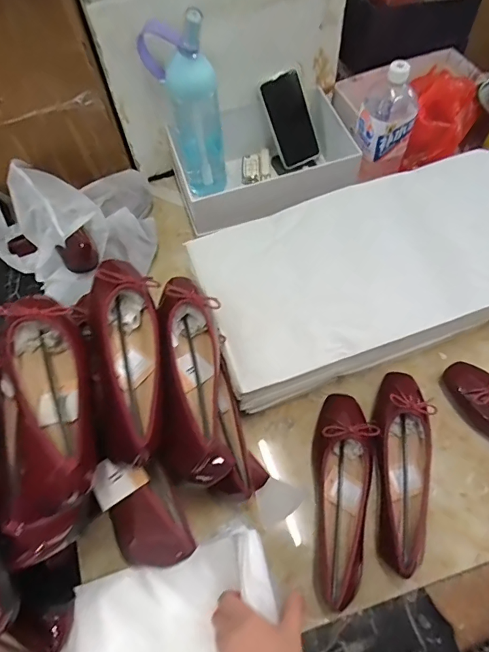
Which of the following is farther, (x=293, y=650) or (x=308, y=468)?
(x=308, y=468)

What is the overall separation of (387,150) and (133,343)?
0.541 m

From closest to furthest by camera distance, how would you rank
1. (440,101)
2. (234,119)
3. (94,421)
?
(94,421) → (440,101) → (234,119)

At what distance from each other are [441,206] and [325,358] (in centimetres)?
29.2

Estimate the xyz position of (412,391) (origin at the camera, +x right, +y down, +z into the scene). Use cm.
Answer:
(24.4, 9.5, 64.4)

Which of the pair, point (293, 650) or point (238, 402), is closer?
point (293, 650)

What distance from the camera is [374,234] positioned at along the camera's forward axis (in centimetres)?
63.6

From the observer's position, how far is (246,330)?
23.90 inches

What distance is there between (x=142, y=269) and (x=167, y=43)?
33.5 centimetres

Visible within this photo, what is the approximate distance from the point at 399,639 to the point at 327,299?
1.417 feet

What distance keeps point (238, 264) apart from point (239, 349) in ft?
0.437

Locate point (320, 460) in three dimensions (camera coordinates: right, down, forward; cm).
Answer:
(10.4, 18.6, 61.1)

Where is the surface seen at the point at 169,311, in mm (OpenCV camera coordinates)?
(-89, -18, 530)

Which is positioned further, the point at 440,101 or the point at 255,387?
the point at 440,101

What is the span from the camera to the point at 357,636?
53.5 centimetres

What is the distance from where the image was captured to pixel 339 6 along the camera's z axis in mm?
705

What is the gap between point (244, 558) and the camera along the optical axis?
0.529 meters

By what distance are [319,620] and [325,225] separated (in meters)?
0.521

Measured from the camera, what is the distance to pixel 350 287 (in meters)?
0.631

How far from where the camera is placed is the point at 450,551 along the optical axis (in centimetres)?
56.9

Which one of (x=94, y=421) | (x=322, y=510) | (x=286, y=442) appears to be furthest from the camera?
(x=286, y=442)

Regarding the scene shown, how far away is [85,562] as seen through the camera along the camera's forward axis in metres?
0.580

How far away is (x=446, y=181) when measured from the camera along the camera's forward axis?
0.664m
